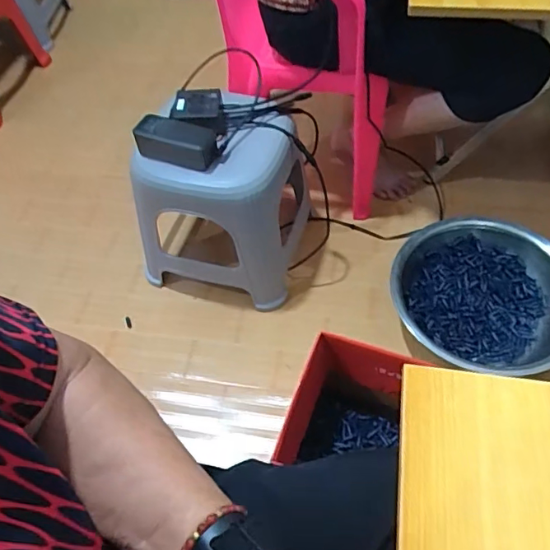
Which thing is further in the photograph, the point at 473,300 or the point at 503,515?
the point at 473,300

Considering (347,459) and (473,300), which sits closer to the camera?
(347,459)

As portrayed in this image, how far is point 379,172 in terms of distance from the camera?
4.072 feet

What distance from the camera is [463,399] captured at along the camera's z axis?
404mm

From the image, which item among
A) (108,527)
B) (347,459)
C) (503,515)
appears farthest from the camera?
(347,459)

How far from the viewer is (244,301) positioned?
1089 mm

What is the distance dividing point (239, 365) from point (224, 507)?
2.276 feet

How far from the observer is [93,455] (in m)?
0.321

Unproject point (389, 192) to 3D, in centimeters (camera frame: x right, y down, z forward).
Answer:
(27.7, -20.1, 126.5)

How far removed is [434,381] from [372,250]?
0.728 metres

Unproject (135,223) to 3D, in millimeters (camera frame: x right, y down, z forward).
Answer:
(-339, -125, 1262)

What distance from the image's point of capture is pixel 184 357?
1004 mm

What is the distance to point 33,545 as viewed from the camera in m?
0.276

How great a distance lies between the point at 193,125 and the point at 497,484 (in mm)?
693

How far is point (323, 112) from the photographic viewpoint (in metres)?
1.186

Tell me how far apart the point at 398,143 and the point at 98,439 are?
3.133ft

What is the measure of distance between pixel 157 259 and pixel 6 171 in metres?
0.673

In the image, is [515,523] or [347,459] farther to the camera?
[347,459]

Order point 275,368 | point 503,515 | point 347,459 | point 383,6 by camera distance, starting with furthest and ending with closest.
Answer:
point 275,368
point 383,6
point 347,459
point 503,515

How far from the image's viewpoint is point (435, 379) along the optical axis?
16.28 inches

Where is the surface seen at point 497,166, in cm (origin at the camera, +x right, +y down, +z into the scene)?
(56.7, -27.5, 132.4)

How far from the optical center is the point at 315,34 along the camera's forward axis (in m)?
0.927

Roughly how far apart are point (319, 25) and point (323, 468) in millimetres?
753
